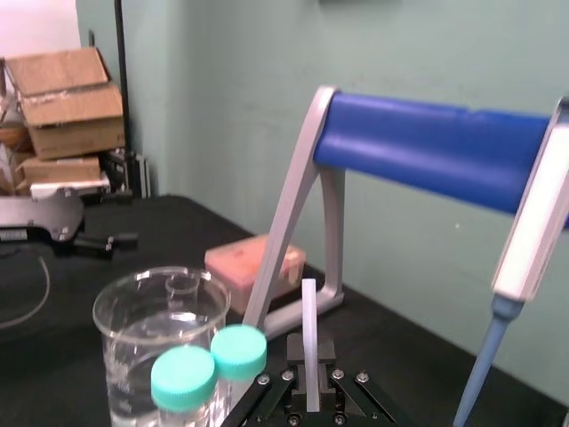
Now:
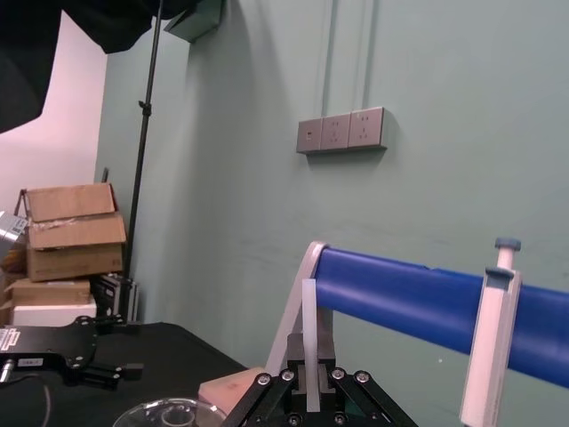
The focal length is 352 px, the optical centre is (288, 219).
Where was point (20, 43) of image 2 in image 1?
out of view
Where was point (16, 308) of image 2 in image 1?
[32, 186]
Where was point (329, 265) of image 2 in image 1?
[340, 115]
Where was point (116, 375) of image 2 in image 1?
[109, 246]
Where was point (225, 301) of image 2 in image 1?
[234, 171]
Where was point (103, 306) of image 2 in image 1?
[116, 182]
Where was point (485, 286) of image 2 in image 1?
[554, 125]
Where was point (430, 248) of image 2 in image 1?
[462, 101]
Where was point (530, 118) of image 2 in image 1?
out of view
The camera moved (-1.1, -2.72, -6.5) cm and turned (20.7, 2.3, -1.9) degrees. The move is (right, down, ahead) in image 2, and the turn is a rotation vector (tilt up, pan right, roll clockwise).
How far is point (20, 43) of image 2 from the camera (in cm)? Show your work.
Match in image 1: out of view, so can't triangulate
Depth: about 107.8 cm
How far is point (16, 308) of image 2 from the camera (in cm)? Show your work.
Match in image 1: (32, 186)
Lens distortion: small
Corrected for the turn = (32, 186) rotated by (-20.7, -2.3, 1.9) degrees = (1, 307)
Disparity in x = 1 - 16 = -15 px
Pixels from centre = 1 - 288 = -287 px
Depth = (focal length * move right - pixels from centre * move ahead) / disparity = (352 * (-1.1) - (-287) * (-6.5)) / (-15) = (-387.2 - 1865.5) / (-15) = -2252.7 / (-15) = 150.2 cm
